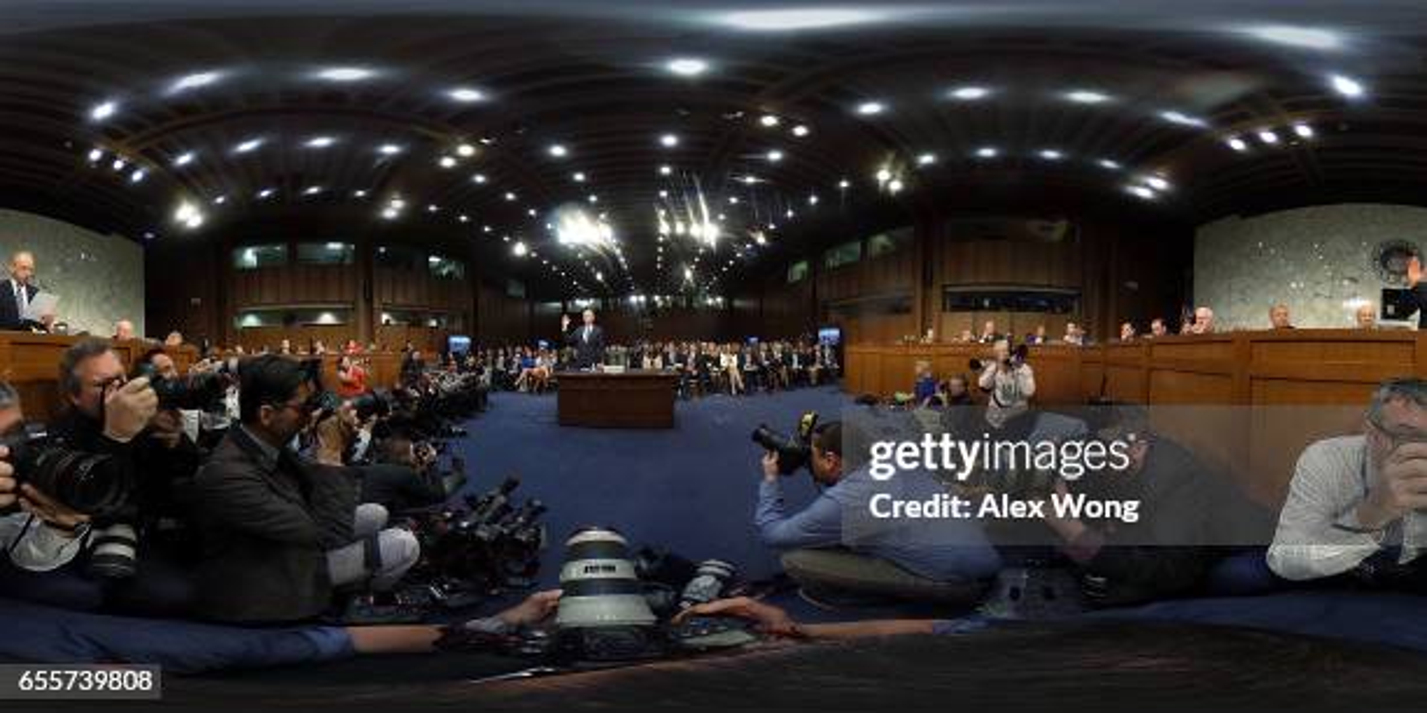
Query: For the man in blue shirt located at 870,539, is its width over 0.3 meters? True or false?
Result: true
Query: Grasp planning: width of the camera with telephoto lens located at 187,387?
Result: 0.12 meters
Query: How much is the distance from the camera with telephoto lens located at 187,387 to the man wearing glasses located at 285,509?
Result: 0.55 meters
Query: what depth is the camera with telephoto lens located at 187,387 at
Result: 2.76 meters
